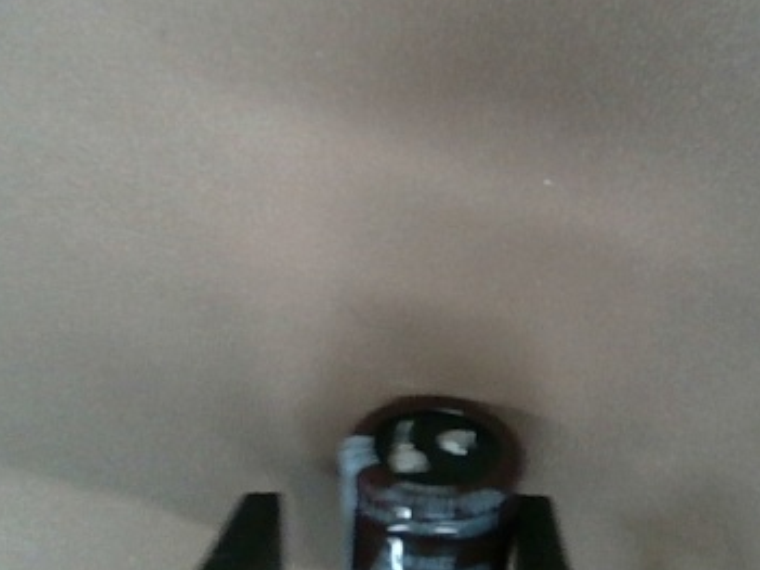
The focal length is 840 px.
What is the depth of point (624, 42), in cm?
12.7
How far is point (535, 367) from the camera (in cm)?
15.1
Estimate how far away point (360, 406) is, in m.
0.157
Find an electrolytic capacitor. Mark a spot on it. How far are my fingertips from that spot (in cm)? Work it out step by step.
Where the fingertips would meet: pixel (393, 569), depth ≈ 16.4 cm
Electrolytic capacitor: pixel (429, 558), depth ≈ 13.4 cm
Forward = object depth − fingertip depth = 13.4 − 16.4 = -3.0 cm
Right of the fingertips ≈ 0.8 cm
Down from the fingertips ≈ -1.3 cm
Distance = √(forward² + right² + down²) = √((-3.0)² + 0.8² + (-1.3)²) = 3.4 cm
